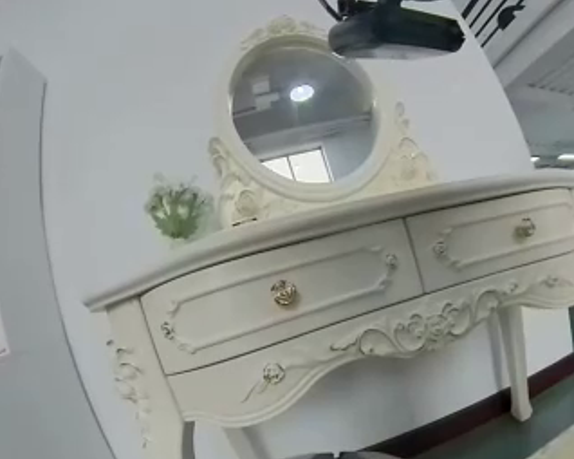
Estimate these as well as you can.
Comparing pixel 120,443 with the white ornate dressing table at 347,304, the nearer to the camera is the white ornate dressing table at 347,304.
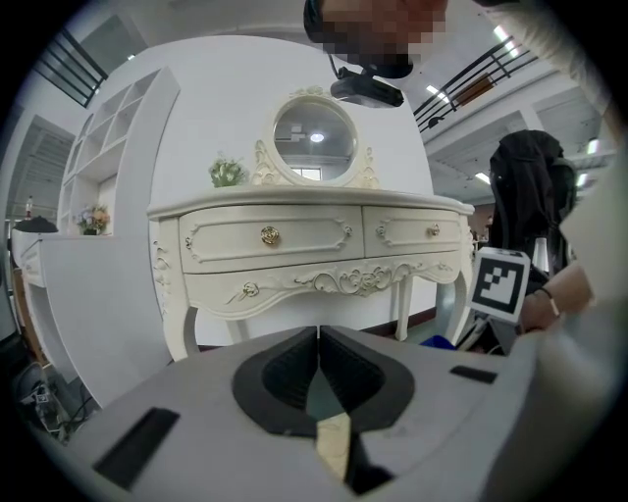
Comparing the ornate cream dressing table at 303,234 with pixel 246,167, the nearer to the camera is the ornate cream dressing table at 303,234.
